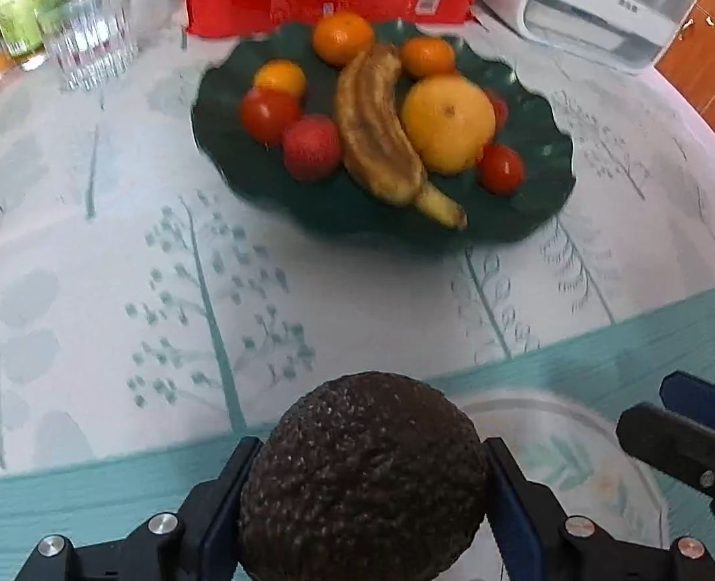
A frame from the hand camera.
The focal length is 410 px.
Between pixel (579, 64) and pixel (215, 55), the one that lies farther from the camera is pixel (579, 64).
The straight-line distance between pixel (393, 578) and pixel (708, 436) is 10.3 centimetres.
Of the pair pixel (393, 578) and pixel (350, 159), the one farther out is pixel (350, 159).
